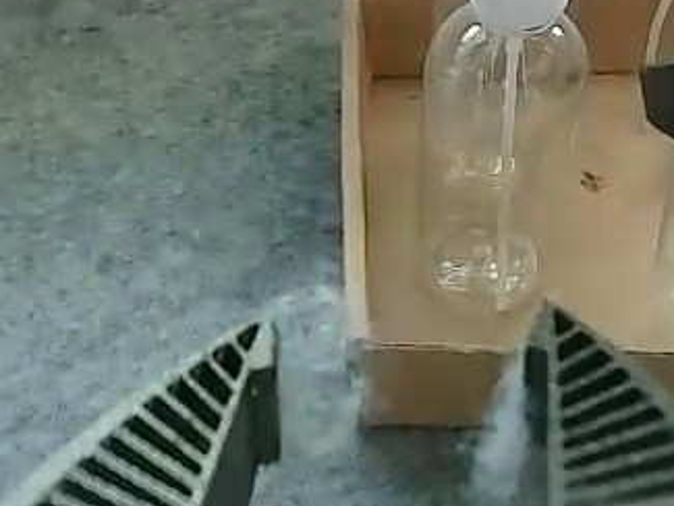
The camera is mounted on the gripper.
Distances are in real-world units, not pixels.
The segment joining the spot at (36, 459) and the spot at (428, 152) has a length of 13.8 cm.
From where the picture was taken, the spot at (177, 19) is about 38.8 cm away.
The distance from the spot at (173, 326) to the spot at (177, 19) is 15.7 cm.
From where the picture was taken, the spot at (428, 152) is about 25.7 cm away.
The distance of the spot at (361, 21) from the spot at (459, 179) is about 10.3 cm.
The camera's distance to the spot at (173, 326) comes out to 28.9 cm.
